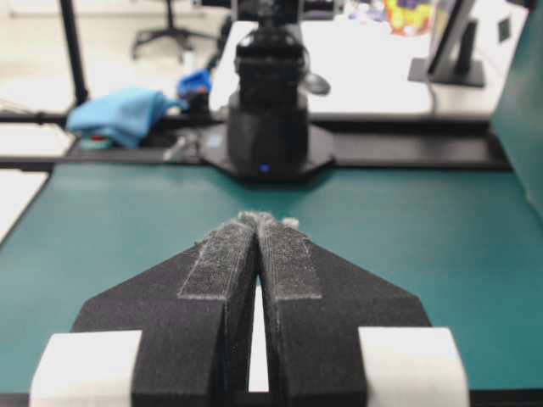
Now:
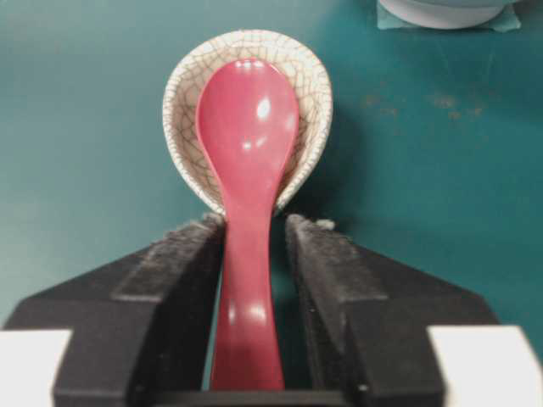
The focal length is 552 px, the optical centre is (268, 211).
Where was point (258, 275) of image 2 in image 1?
out of view
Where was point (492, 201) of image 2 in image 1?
out of view
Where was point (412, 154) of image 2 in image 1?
out of view
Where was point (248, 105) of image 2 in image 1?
out of view
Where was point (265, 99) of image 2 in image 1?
out of view
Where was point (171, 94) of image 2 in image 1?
out of view
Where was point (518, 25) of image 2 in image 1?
out of view
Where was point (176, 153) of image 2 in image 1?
out of view
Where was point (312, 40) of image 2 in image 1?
out of view
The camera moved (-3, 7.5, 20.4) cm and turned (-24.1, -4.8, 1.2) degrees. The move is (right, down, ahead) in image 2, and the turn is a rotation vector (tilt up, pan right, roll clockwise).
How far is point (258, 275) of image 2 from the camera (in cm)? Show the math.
In image 1: out of view, so can't triangulate
Estimated depth ≈ 16.9 cm
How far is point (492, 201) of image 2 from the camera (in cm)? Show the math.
In image 1: out of view, so can't triangulate
Estimated depth ≈ 20.5 cm
